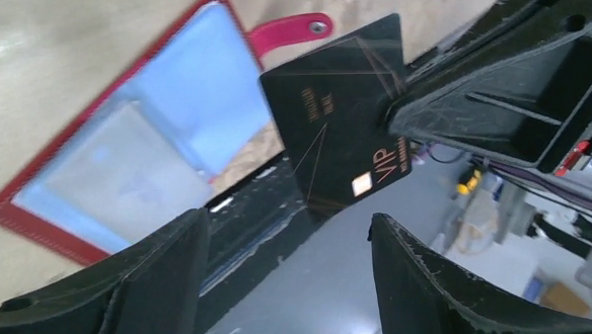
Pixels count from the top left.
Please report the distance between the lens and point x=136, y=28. 0.213m
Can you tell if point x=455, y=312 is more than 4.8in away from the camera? no
